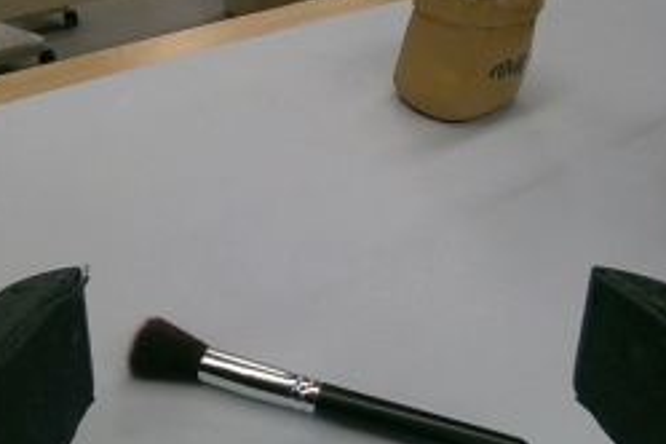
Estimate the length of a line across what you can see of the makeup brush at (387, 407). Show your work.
Physical size ≈ 14.2 cm
Opposite edges: (135, 343), (526, 443)
Size in the image = sqrt((526 - 135)^2 + (443 - 343)^2) = 404 px
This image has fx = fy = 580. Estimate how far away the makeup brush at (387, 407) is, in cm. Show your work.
Distance from the camera = focal length * physical size / size in the image = 580 * 14.2 / 404 = 20.4 cm
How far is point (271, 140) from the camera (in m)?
0.352
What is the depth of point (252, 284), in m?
0.261
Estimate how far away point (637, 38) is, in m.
0.459
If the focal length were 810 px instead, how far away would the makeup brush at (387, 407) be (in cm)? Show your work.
Distance from the camera = focal length * physical size / size in the image = 810 * 14.2 / 404 = 28.5 cm
